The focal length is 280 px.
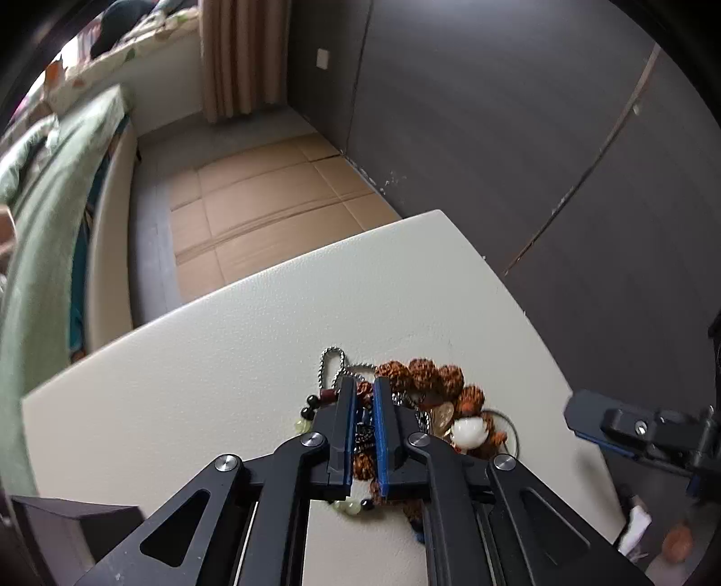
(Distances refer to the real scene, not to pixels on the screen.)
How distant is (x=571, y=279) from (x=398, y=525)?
1.739 feet

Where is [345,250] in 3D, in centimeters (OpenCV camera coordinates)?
(-1.2, -4.5, 19.4)

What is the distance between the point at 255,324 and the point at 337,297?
5.5cm

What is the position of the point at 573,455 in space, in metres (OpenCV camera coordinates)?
(0.158, 0.107, 0.142)

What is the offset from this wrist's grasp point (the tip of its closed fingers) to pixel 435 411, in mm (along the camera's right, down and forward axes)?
(40, 18, 10)

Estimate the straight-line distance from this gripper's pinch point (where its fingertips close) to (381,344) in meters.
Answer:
0.04

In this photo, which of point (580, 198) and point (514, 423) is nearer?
point (514, 423)

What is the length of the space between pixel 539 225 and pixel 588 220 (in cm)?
11.2

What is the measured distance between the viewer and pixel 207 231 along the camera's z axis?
2.403 feet

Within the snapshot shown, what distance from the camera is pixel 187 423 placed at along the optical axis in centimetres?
12.9

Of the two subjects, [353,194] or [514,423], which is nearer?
[514,423]

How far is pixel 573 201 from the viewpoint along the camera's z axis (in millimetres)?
358

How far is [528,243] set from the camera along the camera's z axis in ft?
1.61

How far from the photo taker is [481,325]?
0.594ft

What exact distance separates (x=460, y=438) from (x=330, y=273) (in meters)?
0.13

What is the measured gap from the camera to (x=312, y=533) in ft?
0.37

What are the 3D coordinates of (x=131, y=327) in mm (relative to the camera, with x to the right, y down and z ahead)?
(-514, 31, 459)

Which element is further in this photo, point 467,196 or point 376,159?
point 376,159

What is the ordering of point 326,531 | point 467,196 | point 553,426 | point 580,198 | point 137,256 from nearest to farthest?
point 326,531 → point 553,426 → point 580,198 → point 467,196 → point 137,256

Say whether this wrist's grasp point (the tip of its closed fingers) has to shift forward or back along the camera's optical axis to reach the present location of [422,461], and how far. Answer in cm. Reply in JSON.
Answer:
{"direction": "back", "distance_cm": 5.8}

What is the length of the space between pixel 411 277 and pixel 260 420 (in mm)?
134

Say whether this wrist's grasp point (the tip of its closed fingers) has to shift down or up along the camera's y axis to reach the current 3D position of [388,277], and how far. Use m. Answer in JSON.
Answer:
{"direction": "up", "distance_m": 0.059}

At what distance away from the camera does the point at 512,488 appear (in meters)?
0.05

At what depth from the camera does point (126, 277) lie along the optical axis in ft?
1.66

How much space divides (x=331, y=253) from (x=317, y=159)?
3.118 feet

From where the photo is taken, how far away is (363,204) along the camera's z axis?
2.794 ft

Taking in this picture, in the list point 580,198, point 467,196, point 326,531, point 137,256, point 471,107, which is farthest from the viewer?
point 137,256
